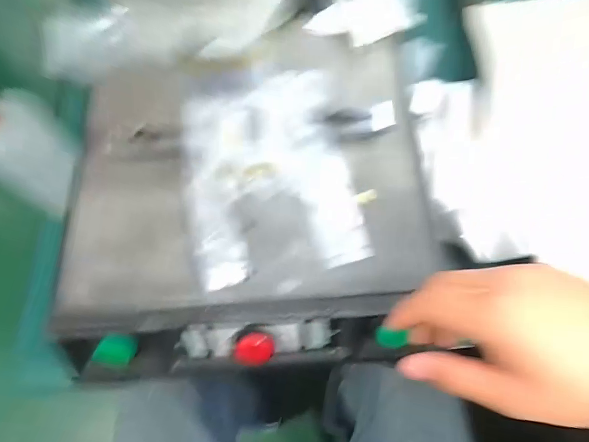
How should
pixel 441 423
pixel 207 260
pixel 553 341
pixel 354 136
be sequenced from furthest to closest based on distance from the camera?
pixel 441 423
pixel 354 136
pixel 207 260
pixel 553 341

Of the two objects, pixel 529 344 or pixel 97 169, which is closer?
pixel 529 344

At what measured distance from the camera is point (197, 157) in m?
0.373

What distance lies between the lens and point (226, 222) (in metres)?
0.359

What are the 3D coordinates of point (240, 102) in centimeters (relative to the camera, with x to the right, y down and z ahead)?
(-5.4, -11.8, 39.0)

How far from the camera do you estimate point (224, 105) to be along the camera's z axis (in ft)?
1.271

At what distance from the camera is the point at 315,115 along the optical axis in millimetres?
390

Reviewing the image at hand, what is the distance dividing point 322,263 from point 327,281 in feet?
0.058

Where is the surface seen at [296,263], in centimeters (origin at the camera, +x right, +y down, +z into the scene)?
(0.2, 4.0, 35.3)

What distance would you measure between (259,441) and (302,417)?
125mm

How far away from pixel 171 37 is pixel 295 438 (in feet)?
3.254

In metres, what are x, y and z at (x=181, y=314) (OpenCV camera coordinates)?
(-0.106, 0.087, 0.348)

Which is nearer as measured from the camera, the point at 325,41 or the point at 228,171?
the point at 228,171

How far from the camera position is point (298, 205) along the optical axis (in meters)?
0.373

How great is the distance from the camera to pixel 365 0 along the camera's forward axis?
474mm

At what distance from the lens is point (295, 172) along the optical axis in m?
0.379

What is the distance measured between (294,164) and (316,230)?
0.071m

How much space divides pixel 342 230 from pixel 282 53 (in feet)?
0.714

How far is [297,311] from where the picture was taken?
13.49 inches

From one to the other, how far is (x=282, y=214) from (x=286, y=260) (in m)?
0.047

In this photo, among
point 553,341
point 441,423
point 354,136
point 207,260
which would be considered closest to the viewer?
point 553,341

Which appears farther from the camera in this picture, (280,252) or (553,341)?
(280,252)

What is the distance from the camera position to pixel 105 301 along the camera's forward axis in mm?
345
